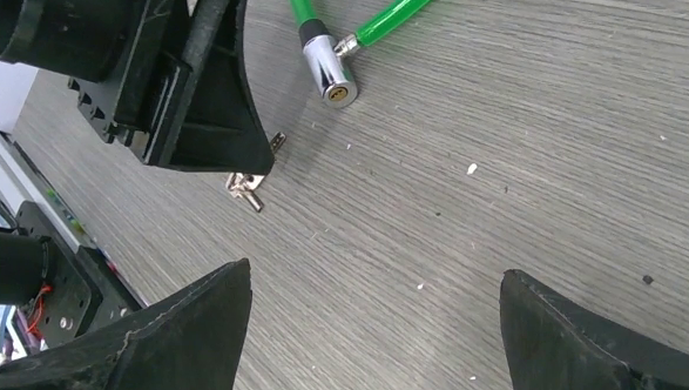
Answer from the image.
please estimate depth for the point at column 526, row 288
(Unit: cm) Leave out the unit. 11.9
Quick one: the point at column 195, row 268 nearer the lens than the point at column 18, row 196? Yes
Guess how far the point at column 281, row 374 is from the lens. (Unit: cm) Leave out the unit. 28.6
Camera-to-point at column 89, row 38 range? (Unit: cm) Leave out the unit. 22.1
